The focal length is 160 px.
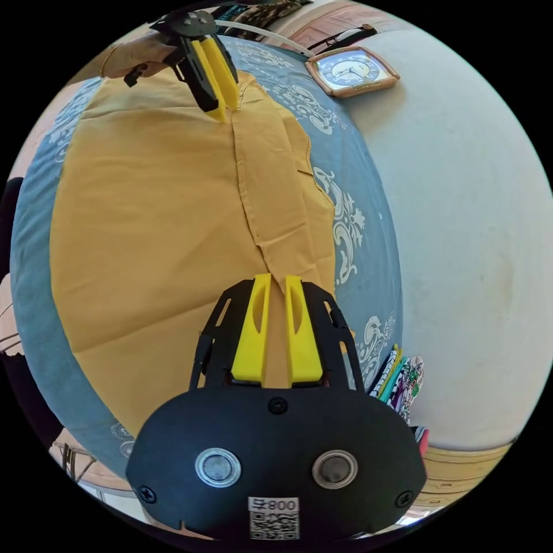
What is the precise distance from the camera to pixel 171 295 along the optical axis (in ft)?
0.480

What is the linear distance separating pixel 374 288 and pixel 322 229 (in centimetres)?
30.3

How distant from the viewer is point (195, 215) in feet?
0.524

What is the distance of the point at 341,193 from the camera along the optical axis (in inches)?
14.29

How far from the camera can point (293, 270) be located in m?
0.235

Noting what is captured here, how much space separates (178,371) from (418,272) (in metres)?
0.877

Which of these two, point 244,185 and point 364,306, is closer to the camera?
point 244,185

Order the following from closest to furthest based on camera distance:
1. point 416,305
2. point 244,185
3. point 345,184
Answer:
point 244,185
point 345,184
point 416,305

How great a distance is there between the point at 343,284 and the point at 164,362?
0.360 meters

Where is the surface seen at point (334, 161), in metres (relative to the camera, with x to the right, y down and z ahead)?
(0.159, -0.336, 0.361)

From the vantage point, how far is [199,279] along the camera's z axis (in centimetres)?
16.4

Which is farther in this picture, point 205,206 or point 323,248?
point 323,248

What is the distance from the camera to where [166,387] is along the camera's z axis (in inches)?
5.50

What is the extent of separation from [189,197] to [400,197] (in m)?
0.792

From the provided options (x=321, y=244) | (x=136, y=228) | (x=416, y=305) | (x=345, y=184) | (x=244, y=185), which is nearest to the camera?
(x=136, y=228)

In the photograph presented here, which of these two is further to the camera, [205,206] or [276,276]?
[276,276]

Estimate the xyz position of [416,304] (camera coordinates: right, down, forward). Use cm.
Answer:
(67.3, 11.1, 60.8)

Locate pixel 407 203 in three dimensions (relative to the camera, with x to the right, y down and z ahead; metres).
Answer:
(0.565, -0.340, 0.515)

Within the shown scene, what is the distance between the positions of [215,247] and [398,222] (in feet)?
2.520

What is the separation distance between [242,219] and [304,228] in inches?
4.00

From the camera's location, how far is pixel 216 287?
0.575 feet

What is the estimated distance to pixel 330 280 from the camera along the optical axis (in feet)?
0.975

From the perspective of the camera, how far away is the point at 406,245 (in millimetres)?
580
